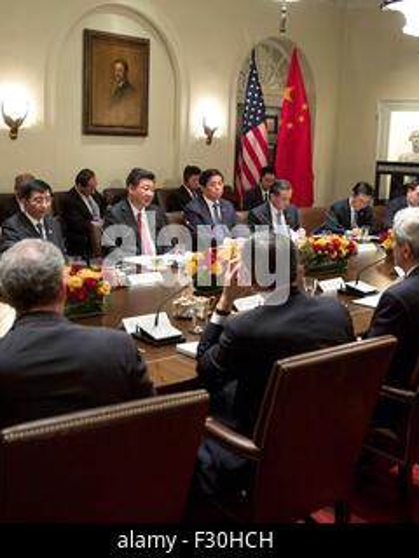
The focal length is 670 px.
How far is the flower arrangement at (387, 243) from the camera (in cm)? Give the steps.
Edge pixels: (387, 229), (387, 254)
Actual size across the view ≈ 17.3 cm
Size in the image = 254 − 229 = 25 px
Distance = focal length × actual size ÷ size in the image = 670 × 17.3 ÷ 25 = 463.6 cm
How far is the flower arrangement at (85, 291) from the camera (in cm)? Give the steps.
Edge pixels: (85, 265), (85, 317)
Actual size across the view ≈ 21.5 cm
Size in the image = 317 − 265 = 52 px
Distance = focal length × actual size ÷ size in the image = 670 × 21.5 ÷ 52 = 277.0 cm
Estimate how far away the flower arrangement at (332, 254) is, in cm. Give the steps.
Edge pixels: (300, 253), (357, 250)
Actual size across the view ≈ 33.4 cm
Size in the image = √((357 − 300)² + (253 − 250)²) = 57 px
Distance = focal length × actual size ÷ size in the image = 670 × 33.4 ÷ 57 = 392.6 cm
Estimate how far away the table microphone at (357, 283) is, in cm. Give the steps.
Edge pixels: (340, 293), (385, 258)
Actual size across the view ≈ 29.9 cm
Size in the image = √((385 − 340)² + (293 − 258)²) = 57 px
Distance = focal length × actual size ÷ size in the image = 670 × 29.9 ÷ 57 = 351.5 cm
